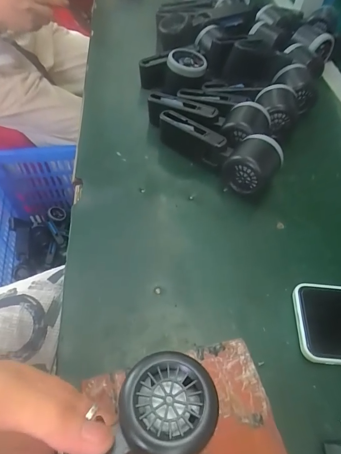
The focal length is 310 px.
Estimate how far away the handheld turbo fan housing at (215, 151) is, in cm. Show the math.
Endpoints: (163, 111), (269, 182)
True span ~ 16.0 cm
Span in pixels = sqrt((269 - 163)**2 + (182 - 111)**2) = 128 px
Distance from the camera = focal length * true span / span in pixels = 310 * 16.0 / 128 = 38.8 cm
